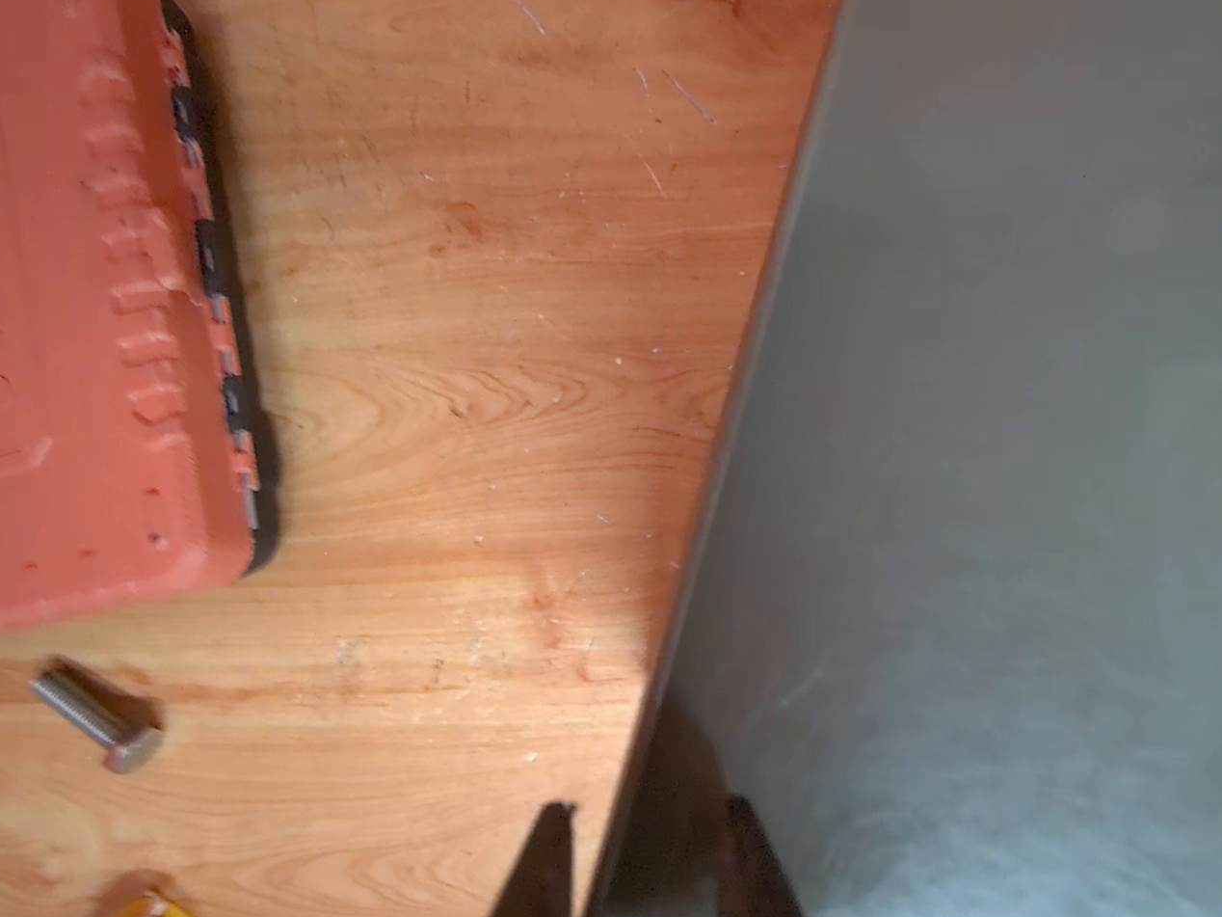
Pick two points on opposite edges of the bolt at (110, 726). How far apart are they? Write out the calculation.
Actual size ≈ 6.8 cm
Edges: (50, 666), (146, 761)
Apparent size = √((146 − 50)² + (761 − 666)²) = 135 px
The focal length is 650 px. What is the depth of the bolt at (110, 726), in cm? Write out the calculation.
Distance = focal length × actual size / apparent size = 650 × 6.8 / 135 = 32.7 cm
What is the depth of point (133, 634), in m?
0.323
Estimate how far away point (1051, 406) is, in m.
0.094
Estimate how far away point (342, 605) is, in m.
0.314
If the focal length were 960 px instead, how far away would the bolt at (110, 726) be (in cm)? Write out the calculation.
Distance = focal length × actual size / apparent size = 960 × 6.8 / 135 = 48.4 cm
